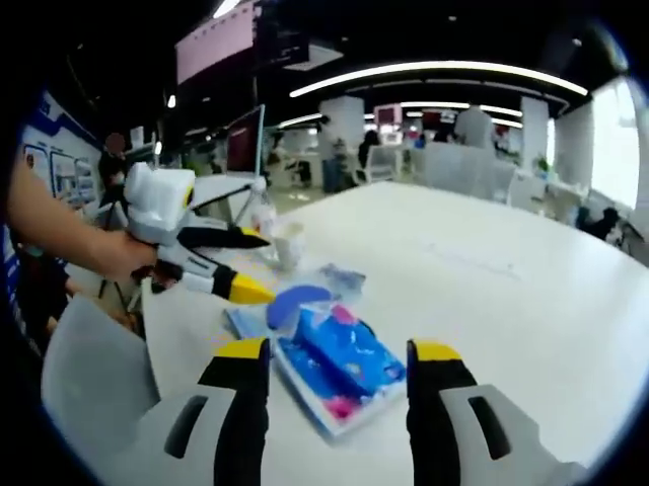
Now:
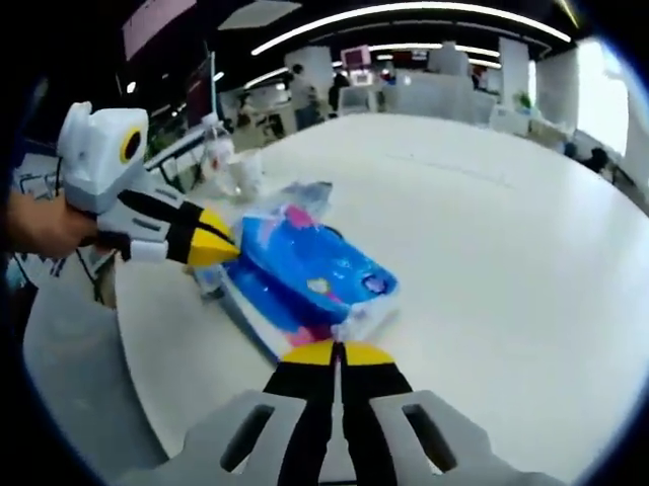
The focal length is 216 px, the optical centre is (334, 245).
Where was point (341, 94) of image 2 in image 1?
[370, 152]
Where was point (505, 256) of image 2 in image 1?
[495, 350]
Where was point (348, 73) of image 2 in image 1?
[379, 129]
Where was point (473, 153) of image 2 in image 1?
[488, 241]
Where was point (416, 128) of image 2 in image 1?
[439, 207]
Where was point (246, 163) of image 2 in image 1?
[291, 242]
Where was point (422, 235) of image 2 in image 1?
[432, 331]
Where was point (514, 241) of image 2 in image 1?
[506, 336]
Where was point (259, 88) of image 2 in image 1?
[291, 130]
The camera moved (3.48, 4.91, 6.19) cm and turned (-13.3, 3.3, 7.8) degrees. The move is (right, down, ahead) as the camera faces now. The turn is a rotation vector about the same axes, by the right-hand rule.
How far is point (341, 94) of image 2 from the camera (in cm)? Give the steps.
In image 1: (370, 152)
Lens distortion: too large to triangulate
Depth ≈ 234.5 cm
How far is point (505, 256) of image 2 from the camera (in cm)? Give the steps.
In image 1: (495, 350)
Lens distortion: too large to triangulate
Depth ≈ 18.2 cm
